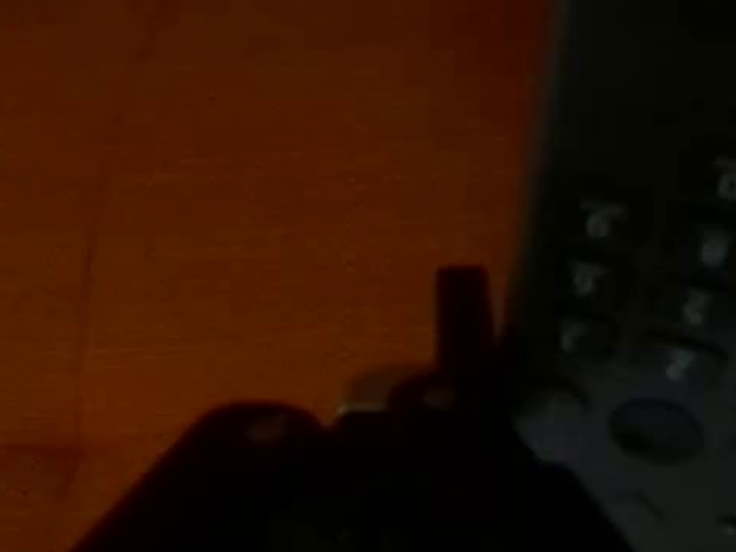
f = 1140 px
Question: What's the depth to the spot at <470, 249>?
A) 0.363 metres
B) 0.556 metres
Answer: A

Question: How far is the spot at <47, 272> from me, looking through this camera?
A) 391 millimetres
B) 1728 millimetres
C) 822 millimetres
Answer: A

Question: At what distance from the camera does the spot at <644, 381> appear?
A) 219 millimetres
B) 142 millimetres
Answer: B

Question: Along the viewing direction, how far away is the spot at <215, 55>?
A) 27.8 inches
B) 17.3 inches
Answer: B

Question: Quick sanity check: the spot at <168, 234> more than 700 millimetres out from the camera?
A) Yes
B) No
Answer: B

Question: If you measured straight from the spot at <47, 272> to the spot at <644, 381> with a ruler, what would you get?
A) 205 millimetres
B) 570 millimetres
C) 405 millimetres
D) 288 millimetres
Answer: D

